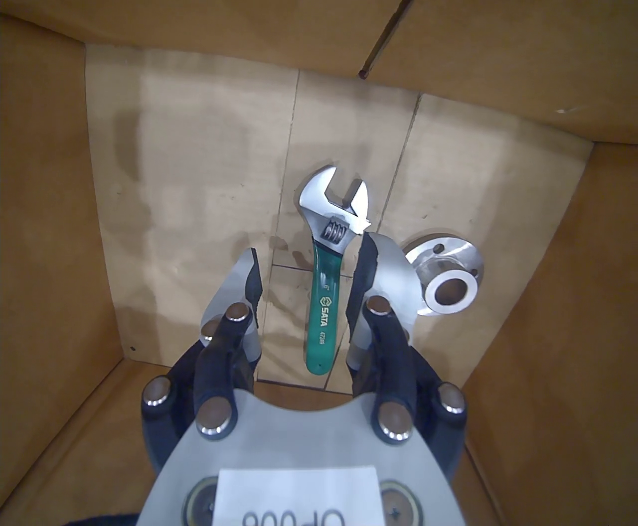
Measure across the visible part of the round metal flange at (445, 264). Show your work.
True size ≈ 4.7 cm
Opposite edges: (439, 234), (456, 311)
Size in the image = sqrt((456 - 439)^2 + (311 - 234)^2) = 79 px
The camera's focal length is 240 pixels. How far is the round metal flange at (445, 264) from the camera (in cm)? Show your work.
Depth = focal length * true size / size in the image = 240 * 4.7 / 79 = 14.3 cm
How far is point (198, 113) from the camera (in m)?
0.121
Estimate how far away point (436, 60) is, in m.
0.078
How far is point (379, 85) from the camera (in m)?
0.114
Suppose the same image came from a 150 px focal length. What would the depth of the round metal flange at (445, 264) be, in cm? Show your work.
Depth = focal length * true size / size in the image = 150 * 4.7 / 79 = 8.9 cm
